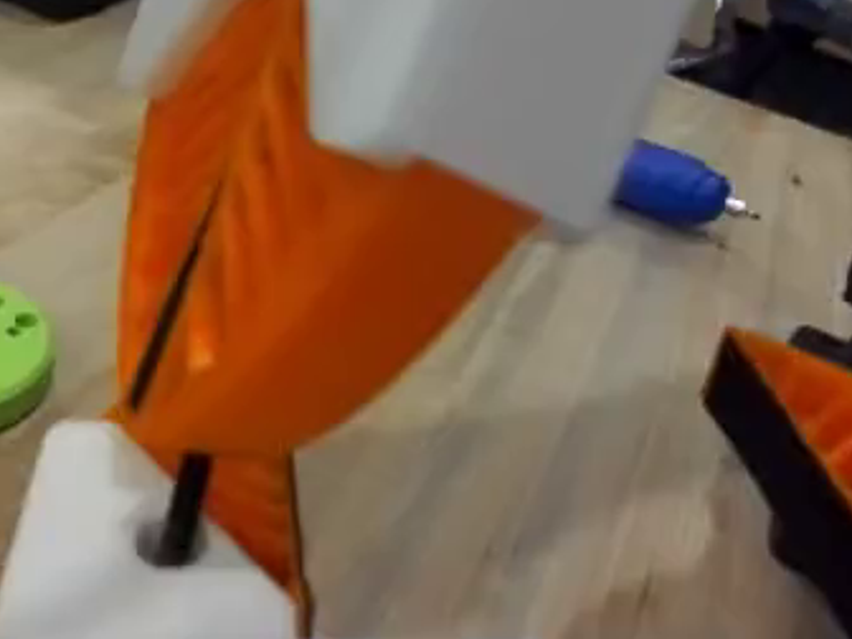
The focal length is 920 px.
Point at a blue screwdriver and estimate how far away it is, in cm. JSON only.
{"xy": [673, 188], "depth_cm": 60.1}
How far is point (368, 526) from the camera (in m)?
0.368
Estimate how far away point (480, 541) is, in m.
0.374
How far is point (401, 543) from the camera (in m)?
0.365
